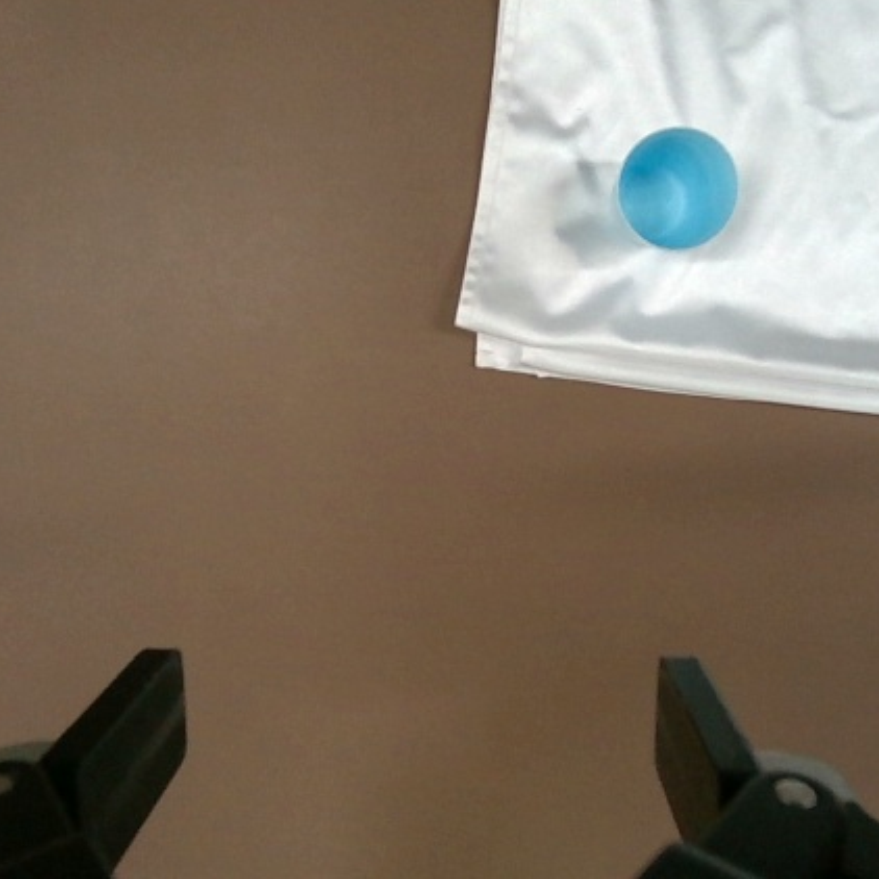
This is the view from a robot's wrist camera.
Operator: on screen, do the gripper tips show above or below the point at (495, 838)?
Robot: In the shot, the gripper tips are above the point at (495, 838).
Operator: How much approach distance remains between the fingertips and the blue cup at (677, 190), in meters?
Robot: Approx. 0.349 m.
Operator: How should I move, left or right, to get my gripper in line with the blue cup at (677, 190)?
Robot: That's right.
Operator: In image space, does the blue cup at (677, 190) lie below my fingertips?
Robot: No.
